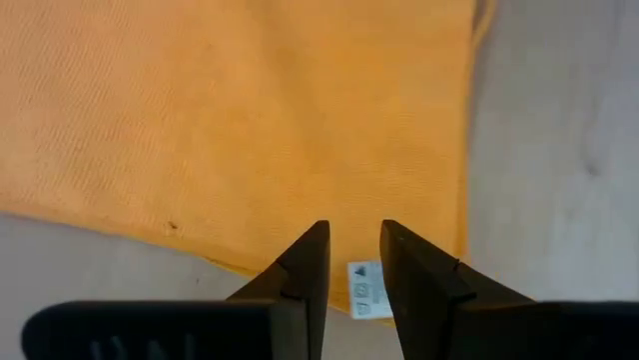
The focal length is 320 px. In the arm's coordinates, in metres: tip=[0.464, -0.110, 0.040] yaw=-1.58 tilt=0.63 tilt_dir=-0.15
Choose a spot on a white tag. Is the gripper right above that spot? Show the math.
White tag: pixel (366, 291)
Going straight down, the gripper lands at: (334, 249)
Error right in the picture ≈ 0.014 m
Error up in the picture ≈ -0.019 m
Picture right, in the arm's axes = (cos(yaw), sin(yaw)) = (cos(-1.58), sin(-1.58)) = (-0.009, -1.000)
Picture up, in the arm's axes = (-sin(yaw), cos(yaw)) = (1.000, -0.009)
Move = error right × picture right + error up × picture up = 0.014 × (-0.009, -1.000) + (-0.019) × (1.000, -0.009) = (-0.019, -0.014) m
Target = tip + move = (0.464, -0.110) + (-0.019, -0.014) = (0.445, -0.124) m
Length of the move = √((-0.019)² + (-0.014)²) = 0.024 m
Lined up (within 0.02 m)? 0.024 ≥ 0.02, so no
